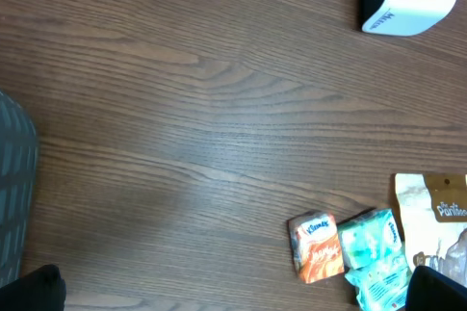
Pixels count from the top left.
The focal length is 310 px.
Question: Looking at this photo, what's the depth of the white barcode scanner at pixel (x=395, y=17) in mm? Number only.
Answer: 366

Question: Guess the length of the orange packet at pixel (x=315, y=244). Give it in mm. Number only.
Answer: 78

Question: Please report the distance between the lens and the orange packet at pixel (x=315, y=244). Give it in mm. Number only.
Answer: 361

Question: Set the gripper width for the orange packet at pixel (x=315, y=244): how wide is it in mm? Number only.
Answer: 55

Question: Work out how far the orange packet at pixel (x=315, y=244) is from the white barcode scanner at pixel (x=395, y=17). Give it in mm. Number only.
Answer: 283

